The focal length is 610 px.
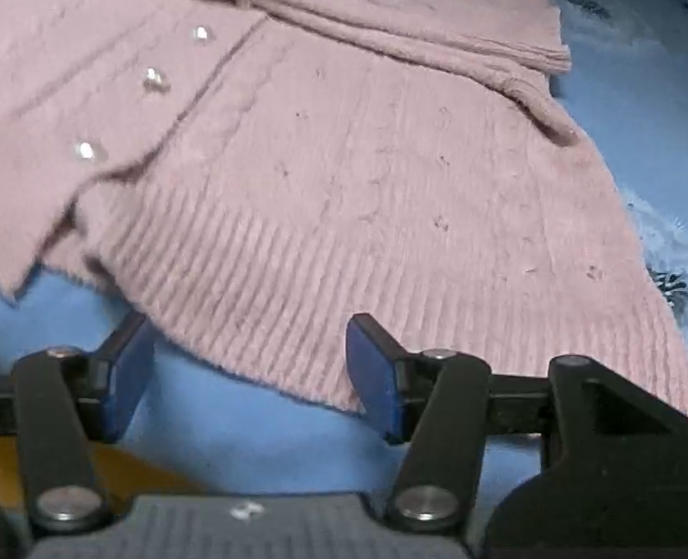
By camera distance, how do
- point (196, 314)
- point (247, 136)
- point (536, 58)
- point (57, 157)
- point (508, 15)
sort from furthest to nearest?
point (508, 15), point (536, 58), point (247, 136), point (57, 157), point (196, 314)

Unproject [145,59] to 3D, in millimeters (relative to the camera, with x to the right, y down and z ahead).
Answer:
(-98, -109, 280)

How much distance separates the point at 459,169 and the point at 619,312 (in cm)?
10.3

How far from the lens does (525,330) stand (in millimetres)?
208

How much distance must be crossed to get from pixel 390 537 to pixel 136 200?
0.18 metres

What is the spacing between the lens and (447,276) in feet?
0.73

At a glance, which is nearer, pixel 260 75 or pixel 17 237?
pixel 17 237

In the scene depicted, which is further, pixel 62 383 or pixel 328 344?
pixel 328 344

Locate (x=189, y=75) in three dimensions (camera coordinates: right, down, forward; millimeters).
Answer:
(-74, -98, 276)

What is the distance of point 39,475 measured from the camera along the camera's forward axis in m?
0.06

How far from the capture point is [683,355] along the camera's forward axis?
203 mm

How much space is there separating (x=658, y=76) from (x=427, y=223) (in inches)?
13.61

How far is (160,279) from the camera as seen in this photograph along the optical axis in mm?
188

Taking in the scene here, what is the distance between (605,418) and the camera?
0.09m

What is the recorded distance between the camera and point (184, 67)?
0.28m

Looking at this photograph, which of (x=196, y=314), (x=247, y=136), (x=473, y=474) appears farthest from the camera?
(x=247, y=136)

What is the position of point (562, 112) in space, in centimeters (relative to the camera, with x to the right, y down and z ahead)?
(12.6, -9.0, 32.3)

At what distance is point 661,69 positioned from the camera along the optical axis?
18.23 inches

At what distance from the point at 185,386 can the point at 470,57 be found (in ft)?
0.89

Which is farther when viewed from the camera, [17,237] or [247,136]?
[247,136]

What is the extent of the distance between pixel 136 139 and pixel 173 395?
0.12 m

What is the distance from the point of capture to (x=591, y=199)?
0.28 meters

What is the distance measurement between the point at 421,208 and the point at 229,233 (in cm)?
8.3
